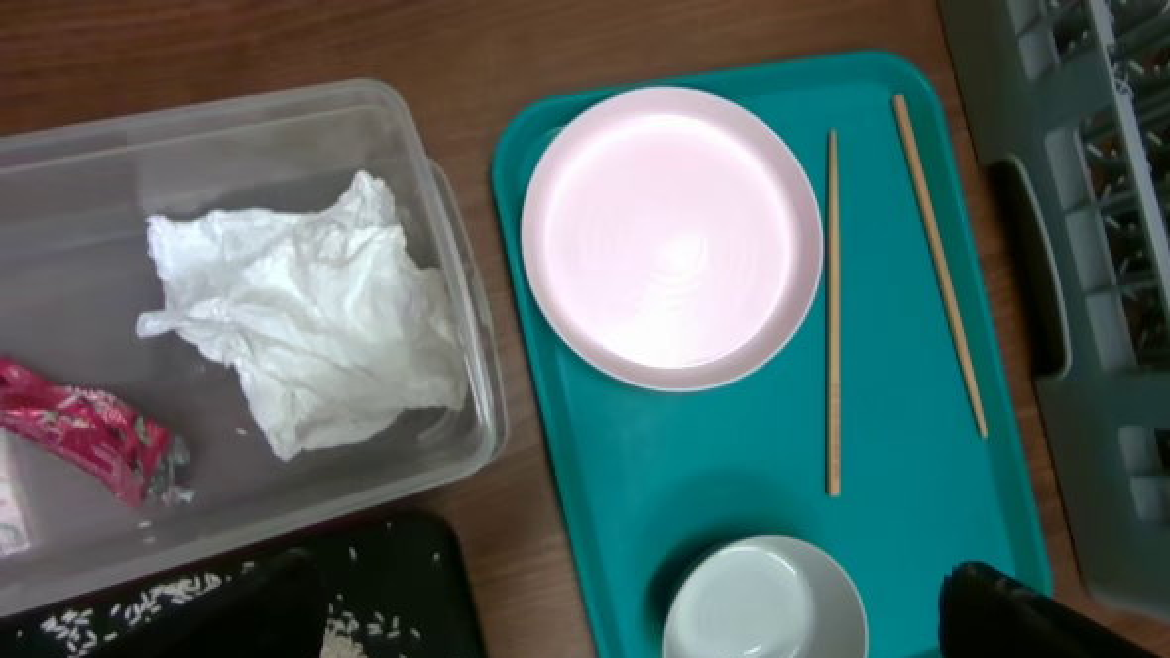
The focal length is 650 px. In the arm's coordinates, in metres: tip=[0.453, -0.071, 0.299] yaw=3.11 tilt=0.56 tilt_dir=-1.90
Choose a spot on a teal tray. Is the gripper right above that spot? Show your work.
Teal tray: at (689, 468)
Spot straight below the gripper: (544, 451)
Error right in the image ≈ 0.090 m
Error up in the image ≈ -0.011 m
Image right, in the arm's axes = (cos(yaw), sin(yaw)) = (cos(3.11), sin(3.11)) = (-1.000, 0.032)
Image up, in the arm's axes = (-sin(yaw), cos(yaw)) = (-0.032, -1.000)
Move = error right * image right + error up * image up = 0.090 * (-1.000, 0.032) + (-0.011) * (-0.032, -1.000) = (-0.090, 0.014) m
Target = tip + move = (0.453, -0.071) + (-0.090, 0.014) = (0.363, -0.057) m
Length of the move = sqrt((-0.090)^2 + 0.014^2) = 0.091 m
Lined up (within 0.02 m)? 0.091 >= 0.02, so no
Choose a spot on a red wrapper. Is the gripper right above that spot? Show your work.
Red wrapper: at (68, 417)
Spot straight below the gripper: (544, 451)
Error right in the image ≈ -0.242 m
Error up in the image ≈ 0.019 m
Image right, in the arm's axes = (cos(yaw), sin(yaw)) = (cos(3.11), sin(3.11)) = (-1.000, 0.032)
Image up, in the arm's axes = (-sin(yaw), cos(yaw)) = (-0.032, -1.000)
Move = error right * image right + error up * image up = -0.242 * (-1.000, 0.032) + 0.019 * (-0.032, -1.000) = (0.241, -0.027) m
Target = tip + move = (0.453, -0.071) + (0.241, -0.027) = (0.694, -0.098) m
Length of the move = sqrt(0.241^2 + (-0.027)^2) = 0.243 m
Lined up (within 0.02 m)? 0.243 >= 0.02, so no
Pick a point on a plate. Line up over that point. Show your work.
Plate: at (671, 226)
Spot straight below the gripper: (544, 451)
Error right in the image ≈ 0.077 m
Error up in the image ≈ 0.141 m
Image right, in the arm's axes = (cos(yaw), sin(yaw)) = (cos(3.11), sin(3.11)) = (-1.000, 0.032)
Image up, in the arm's axes = (-sin(yaw), cos(yaw)) = (-0.032, -1.000)
Move = error right * image right + error up * image up = 0.077 * (-1.000, 0.032) + 0.141 * (-0.032, -1.000) = (-0.082, -0.139) m
Target = tip + move = (0.453, -0.071) + (-0.082, -0.139) = (0.371, -0.210) m
Length of the move = sqrt((-0.082)^2 + (-0.139)^2) = 0.161 m
Lined up already (within 0.02 m)? 0.161 >= 0.02, so no
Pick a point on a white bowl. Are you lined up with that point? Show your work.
White bowl: at (764, 653)
Spot straight below the gripper: (544, 451)
Error right in the image ≈ 0.138 m
Error up in the image ≈ -0.126 m
Image right, in the arm's axes = (cos(yaw), sin(yaw)) = (cos(3.11), sin(3.11)) = (-1.000, 0.032)
Image up, in the arm's axes = (-sin(yaw), cos(yaw)) = (-0.032, -1.000)
Move = error right * image right + error up * image up = 0.138 * (-1.000, 0.032) + (-0.126) * (-0.032, -1.000) = (-0.134, 0.130) m
Target = tip + move = (0.453, -0.071) + (-0.134, 0.130) = (0.319, 0.059) m
Length of the move = sqrt((-0.134)^2 + 0.130^2) = 0.187 m
Lined up (within 0.02 m)? 0.187 >= 0.02, so no
